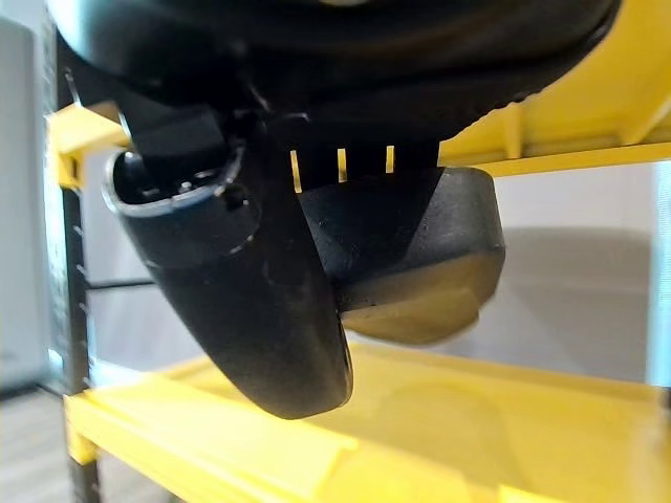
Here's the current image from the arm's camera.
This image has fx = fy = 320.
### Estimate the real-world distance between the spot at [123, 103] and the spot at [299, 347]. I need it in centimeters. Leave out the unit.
6.5

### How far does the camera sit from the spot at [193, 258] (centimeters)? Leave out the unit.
6.1

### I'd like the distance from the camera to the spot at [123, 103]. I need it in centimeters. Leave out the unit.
5.4

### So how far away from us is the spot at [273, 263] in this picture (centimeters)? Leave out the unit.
6.7

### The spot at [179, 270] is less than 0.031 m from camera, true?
no

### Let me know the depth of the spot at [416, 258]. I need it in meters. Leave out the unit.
0.091

